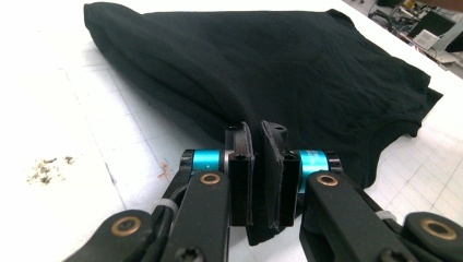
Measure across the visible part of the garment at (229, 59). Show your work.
True size ≈ 32.9 cm
Edge pixels: (84, 11), (420, 122)
Apparent size = √((420 - 84)² + (122 - 11)²) = 354 px
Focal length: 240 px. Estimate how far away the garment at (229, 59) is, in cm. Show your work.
Distance from the camera = focal length × true size / apparent size = 240 × 32.9 / 354 = 22.3 cm
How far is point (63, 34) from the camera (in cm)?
18.7
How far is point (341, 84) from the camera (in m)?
0.26
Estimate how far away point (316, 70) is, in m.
0.26
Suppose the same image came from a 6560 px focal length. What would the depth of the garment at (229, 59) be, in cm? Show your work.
Distance from the camera = focal length × true size / apparent size = 6560 × 32.9 / 354 = 609.7 cm
